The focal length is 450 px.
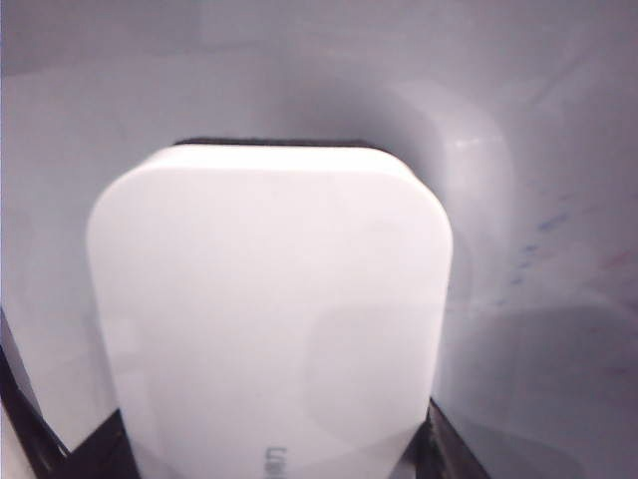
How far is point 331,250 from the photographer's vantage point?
0.072 meters

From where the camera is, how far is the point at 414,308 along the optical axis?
0.075 m

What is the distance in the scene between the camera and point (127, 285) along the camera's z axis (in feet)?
0.244

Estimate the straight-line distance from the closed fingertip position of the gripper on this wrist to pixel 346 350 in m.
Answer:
0.028

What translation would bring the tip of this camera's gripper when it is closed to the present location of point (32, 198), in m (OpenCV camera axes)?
(-0.067, -0.048, 0.023)

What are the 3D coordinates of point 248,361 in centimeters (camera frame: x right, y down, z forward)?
(-1.3, 2.1, 7.8)

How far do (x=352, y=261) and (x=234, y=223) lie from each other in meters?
0.020

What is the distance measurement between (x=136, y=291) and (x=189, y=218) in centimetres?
1.6

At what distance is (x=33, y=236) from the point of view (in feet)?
0.403

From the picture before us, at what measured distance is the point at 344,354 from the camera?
78mm

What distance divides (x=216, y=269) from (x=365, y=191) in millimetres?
27

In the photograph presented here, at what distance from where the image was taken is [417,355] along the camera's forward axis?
0.079 m

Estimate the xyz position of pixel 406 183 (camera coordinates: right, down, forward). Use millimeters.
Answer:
(12, -8, 68)

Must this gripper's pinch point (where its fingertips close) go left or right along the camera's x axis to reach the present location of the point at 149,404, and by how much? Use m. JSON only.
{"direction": "left", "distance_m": 0.023}

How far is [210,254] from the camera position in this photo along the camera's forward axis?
0.239ft

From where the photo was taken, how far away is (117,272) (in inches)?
2.88

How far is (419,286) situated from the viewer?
0.242 ft

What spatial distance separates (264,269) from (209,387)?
2.5 cm

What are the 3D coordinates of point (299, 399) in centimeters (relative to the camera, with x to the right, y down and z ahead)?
(-0.5, 2.9, 8.2)
